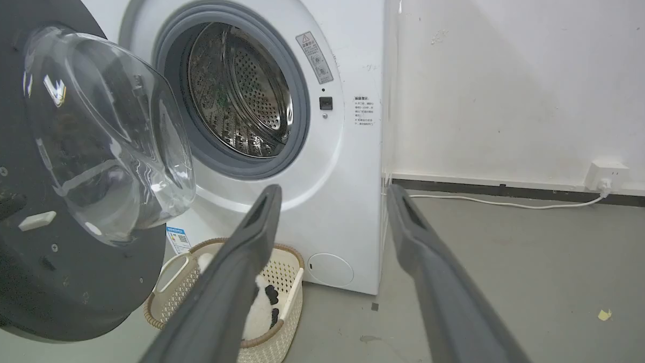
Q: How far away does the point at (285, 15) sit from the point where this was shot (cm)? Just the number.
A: 39.9
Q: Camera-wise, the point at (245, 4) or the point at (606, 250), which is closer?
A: point at (245, 4)
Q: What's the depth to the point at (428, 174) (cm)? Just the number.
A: 100.4
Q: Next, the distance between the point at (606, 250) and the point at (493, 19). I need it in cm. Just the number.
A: 73.1
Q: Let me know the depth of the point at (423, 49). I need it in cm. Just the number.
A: 80.6
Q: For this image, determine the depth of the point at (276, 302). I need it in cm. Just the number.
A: 59.2
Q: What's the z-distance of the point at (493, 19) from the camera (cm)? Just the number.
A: 71.8
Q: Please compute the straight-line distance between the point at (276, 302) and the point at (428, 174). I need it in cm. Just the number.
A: 72.0
